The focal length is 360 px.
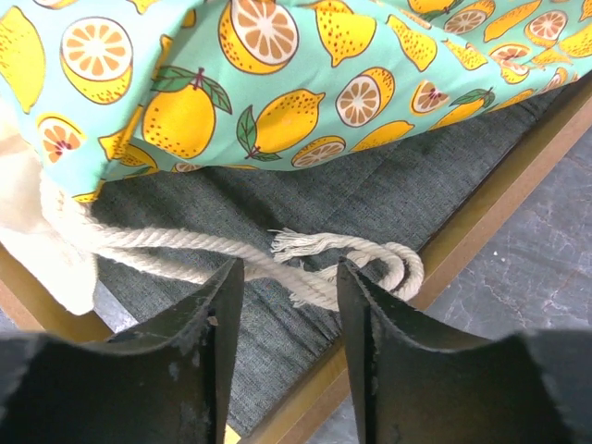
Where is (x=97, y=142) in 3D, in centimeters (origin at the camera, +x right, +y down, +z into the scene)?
(-5.1, -2.1, 9.3)

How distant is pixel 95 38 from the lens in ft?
0.278

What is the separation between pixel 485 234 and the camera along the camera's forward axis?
6.71 inches

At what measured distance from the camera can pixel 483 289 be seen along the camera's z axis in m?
0.274

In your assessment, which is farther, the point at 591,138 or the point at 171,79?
the point at 591,138

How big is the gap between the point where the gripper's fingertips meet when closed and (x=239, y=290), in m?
0.026

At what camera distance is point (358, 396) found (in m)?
0.100

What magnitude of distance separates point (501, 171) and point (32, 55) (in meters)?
0.211

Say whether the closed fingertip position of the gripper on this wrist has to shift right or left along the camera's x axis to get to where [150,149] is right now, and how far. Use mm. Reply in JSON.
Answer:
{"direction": "left", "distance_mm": 40}

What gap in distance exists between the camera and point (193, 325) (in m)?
0.083

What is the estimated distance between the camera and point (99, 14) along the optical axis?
84 mm

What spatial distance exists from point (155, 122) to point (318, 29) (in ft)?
0.165

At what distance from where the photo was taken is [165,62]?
0.088m

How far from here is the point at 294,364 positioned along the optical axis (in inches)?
7.54

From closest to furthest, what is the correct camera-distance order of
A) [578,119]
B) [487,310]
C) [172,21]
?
[172,21], [578,119], [487,310]

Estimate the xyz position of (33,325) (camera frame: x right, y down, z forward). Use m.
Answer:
(-0.132, 0.052, 0.181)

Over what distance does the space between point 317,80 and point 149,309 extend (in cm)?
16.5

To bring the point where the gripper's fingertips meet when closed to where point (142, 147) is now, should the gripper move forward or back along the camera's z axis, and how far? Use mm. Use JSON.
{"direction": "back", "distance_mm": 45}

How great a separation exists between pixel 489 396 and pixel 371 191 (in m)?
0.175

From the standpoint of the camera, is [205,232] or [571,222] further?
[571,222]

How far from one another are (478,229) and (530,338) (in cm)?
15.2

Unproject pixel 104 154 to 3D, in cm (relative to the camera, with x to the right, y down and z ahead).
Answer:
(-5.0, -1.8, 9.5)

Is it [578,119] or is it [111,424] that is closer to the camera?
[111,424]

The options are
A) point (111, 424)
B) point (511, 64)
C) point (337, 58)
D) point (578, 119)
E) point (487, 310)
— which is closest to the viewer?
point (111, 424)

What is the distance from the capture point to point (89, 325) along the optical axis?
213mm

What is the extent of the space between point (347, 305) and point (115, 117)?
0.086 meters

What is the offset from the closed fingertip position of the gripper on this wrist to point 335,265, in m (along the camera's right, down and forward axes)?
(0.024, 0.005, 0.047)
